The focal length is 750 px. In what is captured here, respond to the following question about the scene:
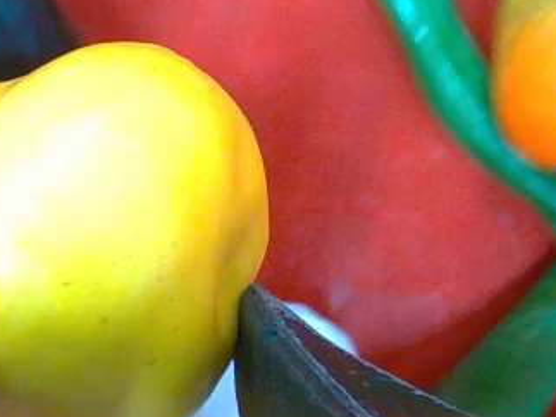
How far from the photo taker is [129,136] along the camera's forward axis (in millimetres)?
112

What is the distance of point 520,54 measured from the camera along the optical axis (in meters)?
0.223

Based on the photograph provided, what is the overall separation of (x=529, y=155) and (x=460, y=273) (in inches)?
1.94

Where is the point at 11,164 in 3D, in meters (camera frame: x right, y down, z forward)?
(-0.040, -0.007, 0.108)

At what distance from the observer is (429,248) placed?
26.0cm

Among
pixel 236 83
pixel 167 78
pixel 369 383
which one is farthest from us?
pixel 236 83

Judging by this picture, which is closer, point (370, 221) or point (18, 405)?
point (18, 405)

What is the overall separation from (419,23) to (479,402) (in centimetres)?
11.2

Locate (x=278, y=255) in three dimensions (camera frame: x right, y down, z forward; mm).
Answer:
(-1, 16, 255)

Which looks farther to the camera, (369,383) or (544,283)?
(544,283)

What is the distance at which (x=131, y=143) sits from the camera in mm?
112

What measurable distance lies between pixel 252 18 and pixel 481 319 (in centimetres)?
12.3

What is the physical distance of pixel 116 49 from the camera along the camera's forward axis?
0.127m

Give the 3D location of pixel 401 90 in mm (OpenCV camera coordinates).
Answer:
(38, -38, 256)

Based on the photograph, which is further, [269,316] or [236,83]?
[236,83]

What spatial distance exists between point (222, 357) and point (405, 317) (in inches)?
5.47

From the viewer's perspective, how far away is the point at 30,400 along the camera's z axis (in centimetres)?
10.9

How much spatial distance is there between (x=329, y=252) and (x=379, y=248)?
1.6 centimetres

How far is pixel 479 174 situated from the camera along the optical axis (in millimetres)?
260

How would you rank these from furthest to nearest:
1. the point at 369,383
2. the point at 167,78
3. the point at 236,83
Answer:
1. the point at 236,83
2. the point at 167,78
3. the point at 369,383

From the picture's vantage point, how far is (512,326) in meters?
0.249

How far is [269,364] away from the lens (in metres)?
0.119
